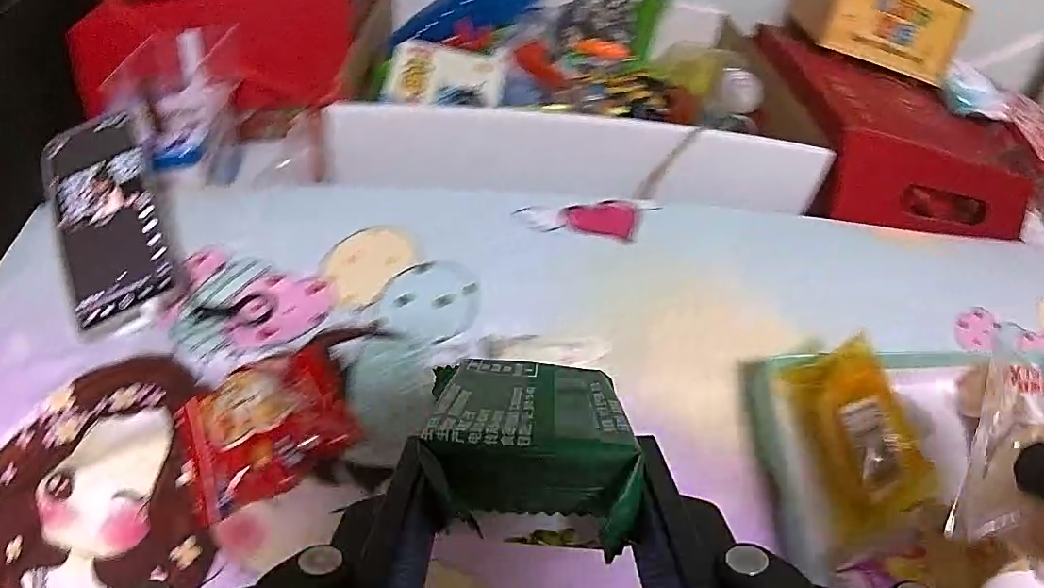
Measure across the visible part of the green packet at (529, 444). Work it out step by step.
Actual size ≈ 4.3 cm
Opposite edges: (430, 416), (642, 476)
Size in the image = √((642 − 430)² + (476 − 416)²) = 220 px
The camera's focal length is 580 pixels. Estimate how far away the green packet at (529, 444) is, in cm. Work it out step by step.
Depth = focal length × actual size / size in the image = 580 × 4.3 / 220 = 11.3 cm
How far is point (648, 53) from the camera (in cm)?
64.3
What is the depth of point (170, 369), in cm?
27.8
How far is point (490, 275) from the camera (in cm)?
35.2
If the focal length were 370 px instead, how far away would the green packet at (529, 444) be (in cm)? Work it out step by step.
Depth = focal length × actual size / size in the image = 370 × 4.3 / 220 = 7.2 cm
